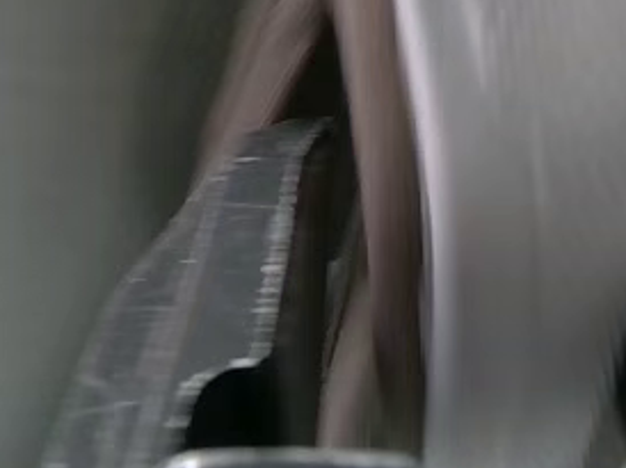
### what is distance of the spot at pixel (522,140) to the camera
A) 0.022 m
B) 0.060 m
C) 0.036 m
B) 0.060 m

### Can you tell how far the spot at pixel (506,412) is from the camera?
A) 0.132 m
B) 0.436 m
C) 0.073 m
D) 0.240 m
C) 0.073 m

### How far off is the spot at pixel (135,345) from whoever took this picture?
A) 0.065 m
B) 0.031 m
A) 0.065 m

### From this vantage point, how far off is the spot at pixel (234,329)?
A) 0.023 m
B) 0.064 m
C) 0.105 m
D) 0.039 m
B) 0.064 m

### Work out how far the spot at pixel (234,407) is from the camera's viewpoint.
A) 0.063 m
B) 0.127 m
A) 0.063 m

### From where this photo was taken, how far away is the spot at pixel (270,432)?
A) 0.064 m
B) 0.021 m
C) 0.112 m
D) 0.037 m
A) 0.064 m

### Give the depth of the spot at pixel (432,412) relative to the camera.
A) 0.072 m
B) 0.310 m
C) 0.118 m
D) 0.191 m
A) 0.072 m

